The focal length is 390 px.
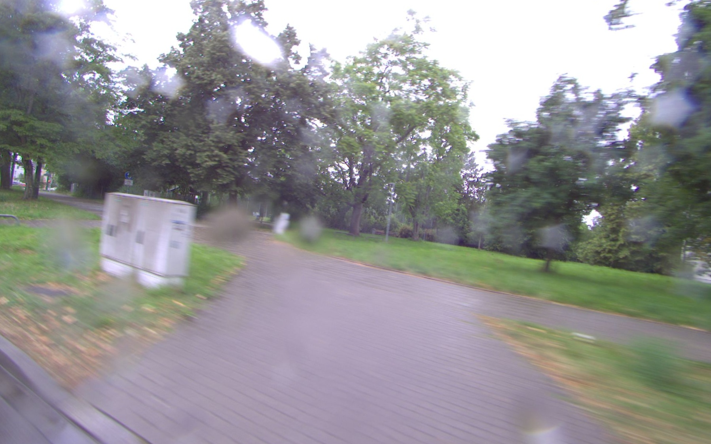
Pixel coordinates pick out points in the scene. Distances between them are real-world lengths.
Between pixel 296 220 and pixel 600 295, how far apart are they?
37758mm

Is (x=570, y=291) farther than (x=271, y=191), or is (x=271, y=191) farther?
(x=271, y=191)

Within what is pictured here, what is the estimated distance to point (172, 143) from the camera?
72.8ft

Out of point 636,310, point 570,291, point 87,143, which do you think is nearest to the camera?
point 636,310

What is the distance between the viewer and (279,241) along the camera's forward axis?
15.6 m

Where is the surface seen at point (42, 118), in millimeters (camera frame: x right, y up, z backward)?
(-16056, 5113, -20216)

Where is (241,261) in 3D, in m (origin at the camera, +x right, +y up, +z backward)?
(-2.68, -0.89, -9.13)

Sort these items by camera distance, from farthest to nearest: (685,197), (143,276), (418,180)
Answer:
(418,180) → (685,197) → (143,276)

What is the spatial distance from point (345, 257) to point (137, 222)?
6763 mm

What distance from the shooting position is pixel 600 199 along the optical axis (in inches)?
545

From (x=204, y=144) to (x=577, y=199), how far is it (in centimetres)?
1825

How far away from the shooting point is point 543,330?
5.65 m

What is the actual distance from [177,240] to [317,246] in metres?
7.99

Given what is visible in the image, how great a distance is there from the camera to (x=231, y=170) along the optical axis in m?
21.3

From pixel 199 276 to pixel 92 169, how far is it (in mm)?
45803

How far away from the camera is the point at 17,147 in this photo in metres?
21.2

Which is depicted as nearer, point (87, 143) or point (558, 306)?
point (558, 306)

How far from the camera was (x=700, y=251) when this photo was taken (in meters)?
20.6

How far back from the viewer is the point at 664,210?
64.5 feet

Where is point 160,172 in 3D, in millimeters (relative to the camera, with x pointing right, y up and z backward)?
(-11494, 2788, -23073)

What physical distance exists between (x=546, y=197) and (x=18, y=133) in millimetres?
24380

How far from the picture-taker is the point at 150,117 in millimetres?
21381

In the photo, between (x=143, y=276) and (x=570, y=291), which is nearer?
(x=143, y=276)
